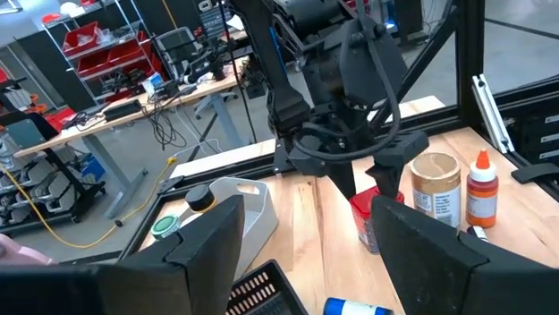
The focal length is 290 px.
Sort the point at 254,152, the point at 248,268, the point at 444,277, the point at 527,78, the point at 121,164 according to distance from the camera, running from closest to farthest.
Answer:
1. the point at 444,277
2. the point at 248,268
3. the point at 254,152
4. the point at 527,78
5. the point at 121,164

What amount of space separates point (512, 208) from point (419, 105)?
0.390 m

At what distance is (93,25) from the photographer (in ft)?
13.040

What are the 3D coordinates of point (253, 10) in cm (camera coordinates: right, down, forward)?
(-4.5, -25.5, 50.2)

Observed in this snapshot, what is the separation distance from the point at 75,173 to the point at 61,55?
2.503 metres

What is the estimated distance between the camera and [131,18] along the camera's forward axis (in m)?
4.136

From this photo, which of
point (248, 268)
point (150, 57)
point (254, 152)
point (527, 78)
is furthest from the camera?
point (150, 57)

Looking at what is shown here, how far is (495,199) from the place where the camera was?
0.370 meters

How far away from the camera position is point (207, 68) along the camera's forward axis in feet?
6.537

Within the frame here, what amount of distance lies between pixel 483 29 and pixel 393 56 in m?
0.369

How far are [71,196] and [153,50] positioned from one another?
83.81 inches

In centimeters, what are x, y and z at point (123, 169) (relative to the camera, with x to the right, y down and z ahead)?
(-176.7, 13.8, 329.0)

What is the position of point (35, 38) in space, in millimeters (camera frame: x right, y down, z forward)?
(-3527, -1724, 4200)

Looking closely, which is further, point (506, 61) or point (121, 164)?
point (121, 164)

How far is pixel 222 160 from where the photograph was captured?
82.4cm

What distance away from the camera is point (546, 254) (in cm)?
34.1

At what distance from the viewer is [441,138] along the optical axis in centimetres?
59.5

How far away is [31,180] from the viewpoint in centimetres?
238.6

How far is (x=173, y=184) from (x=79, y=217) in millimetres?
2498

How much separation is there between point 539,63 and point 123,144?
4.645m

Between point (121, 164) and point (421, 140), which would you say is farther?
point (121, 164)

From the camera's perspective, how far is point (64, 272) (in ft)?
0.115

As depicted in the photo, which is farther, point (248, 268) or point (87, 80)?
point (87, 80)
